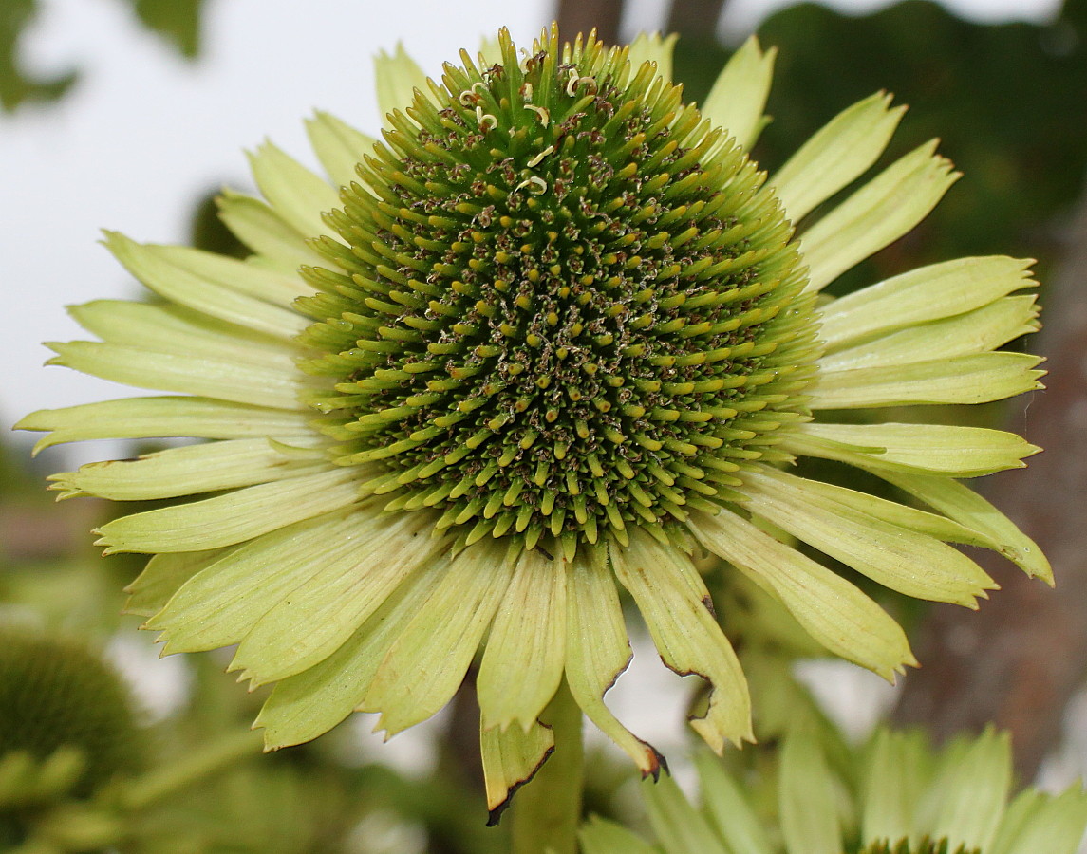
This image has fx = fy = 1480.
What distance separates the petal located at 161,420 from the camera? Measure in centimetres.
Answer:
It's 11.5 cm away.
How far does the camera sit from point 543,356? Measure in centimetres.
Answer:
I'd estimate 11.1 cm.
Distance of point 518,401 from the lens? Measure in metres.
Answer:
Point 518,401 sits about 0.110 m away.
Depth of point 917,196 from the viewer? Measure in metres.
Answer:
I'd say 0.121 m.
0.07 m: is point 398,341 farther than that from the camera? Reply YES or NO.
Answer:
YES
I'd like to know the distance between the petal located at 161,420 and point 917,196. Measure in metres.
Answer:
Around 0.063 m.
